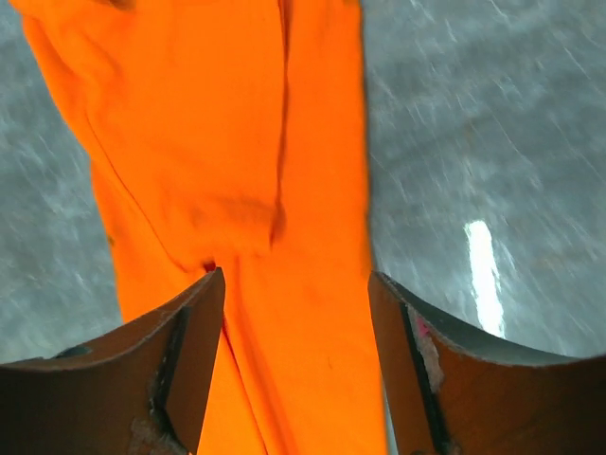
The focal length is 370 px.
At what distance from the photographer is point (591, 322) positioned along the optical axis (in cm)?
20.5

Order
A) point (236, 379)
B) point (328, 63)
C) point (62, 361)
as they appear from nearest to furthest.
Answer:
1. point (62, 361)
2. point (328, 63)
3. point (236, 379)

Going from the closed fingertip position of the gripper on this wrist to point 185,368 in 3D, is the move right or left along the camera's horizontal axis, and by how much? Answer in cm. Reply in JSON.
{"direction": "left", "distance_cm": 2.8}

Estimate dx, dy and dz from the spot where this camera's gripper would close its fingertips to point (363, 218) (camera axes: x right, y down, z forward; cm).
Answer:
(4.0, -2.7, 7.9)

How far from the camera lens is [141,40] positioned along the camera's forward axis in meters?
0.248

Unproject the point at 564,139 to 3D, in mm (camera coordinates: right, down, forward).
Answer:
(140, -47, 195)

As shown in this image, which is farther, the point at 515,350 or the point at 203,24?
the point at 203,24

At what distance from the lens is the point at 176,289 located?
268mm

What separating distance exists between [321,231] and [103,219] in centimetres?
16.9

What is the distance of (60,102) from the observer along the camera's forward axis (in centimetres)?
25.4

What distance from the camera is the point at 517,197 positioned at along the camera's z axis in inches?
8.11

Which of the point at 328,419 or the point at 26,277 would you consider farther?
the point at 26,277

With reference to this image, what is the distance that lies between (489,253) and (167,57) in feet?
0.780

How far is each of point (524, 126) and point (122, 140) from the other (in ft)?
0.819

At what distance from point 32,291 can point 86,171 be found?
0.136m

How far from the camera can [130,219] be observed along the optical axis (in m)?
0.273

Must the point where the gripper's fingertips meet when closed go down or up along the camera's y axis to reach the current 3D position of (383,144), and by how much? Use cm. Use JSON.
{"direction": "up", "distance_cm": 7.1}

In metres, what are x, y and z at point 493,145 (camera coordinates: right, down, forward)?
(0.108, -0.046, 0.206)

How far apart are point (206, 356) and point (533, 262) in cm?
18.7

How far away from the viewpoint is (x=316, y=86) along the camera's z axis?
22.0cm

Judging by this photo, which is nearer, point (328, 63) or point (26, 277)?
point (328, 63)

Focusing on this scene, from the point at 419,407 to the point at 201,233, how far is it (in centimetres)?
19.2

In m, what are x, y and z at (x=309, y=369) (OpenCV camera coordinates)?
(0.005, 0.097, 0.255)

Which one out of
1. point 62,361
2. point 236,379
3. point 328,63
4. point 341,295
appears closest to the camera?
point 62,361

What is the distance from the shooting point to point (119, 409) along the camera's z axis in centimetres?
6.2

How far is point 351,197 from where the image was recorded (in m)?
0.227

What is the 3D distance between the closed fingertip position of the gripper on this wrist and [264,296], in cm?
11.1
